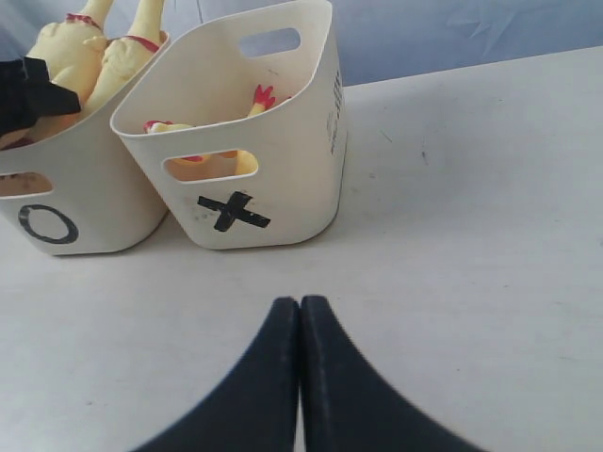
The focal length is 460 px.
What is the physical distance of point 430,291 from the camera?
35.0cm

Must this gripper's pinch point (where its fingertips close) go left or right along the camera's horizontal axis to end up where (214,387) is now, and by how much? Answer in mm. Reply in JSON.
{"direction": "left", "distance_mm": 62}

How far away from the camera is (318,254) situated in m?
0.410

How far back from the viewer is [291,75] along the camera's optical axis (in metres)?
0.554

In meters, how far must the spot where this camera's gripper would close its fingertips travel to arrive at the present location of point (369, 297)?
0.250

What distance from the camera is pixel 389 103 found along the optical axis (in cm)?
57.7

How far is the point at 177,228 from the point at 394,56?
445 millimetres

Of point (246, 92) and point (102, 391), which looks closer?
point (102, 391)

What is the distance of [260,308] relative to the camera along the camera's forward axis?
0.381 m

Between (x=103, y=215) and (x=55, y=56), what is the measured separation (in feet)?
0.595

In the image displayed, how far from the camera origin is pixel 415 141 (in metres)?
0.501

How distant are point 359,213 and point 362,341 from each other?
13.8 centimetres

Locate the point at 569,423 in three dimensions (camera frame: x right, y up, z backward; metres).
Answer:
(0.150, -0.121, -0.261)

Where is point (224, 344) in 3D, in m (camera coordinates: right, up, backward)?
(-0.059, -0.108, -0.363)

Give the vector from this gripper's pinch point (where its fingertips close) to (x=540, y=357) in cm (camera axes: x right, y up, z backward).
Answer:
(15.0, -6.2, -17.2)

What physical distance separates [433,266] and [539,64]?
0.335m

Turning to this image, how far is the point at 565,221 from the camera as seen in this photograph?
367mm

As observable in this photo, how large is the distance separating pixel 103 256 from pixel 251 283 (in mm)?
185

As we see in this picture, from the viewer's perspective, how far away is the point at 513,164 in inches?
17.07

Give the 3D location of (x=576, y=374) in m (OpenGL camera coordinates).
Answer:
(0.165, -0.100, -0.280)

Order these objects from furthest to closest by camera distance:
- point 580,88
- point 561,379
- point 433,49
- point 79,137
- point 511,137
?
point 433,49, point 580,88, point 511,137, point 79,137, point 561,379

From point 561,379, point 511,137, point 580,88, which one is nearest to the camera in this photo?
point 561,379

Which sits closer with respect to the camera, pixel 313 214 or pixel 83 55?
pixel 313 214

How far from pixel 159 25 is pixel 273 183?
0.990 ft

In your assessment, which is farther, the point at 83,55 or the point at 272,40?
the point at 272,40

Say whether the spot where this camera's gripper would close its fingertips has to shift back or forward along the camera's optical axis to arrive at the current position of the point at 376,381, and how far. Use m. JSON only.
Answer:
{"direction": "back", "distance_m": 0.042}

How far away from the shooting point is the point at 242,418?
0.219 ft
